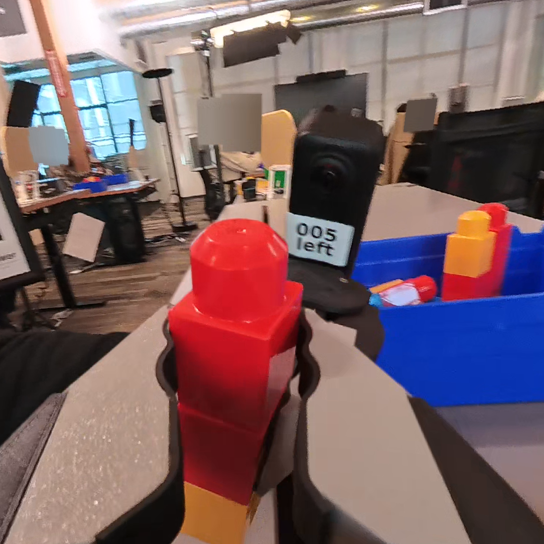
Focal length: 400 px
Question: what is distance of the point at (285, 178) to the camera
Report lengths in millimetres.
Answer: 1902 millimetres

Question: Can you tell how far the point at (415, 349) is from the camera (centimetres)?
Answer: 32.2 centimetres

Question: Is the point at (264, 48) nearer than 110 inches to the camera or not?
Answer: Yep

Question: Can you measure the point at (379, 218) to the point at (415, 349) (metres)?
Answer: 0.887 metres

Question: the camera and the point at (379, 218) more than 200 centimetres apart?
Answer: Nope

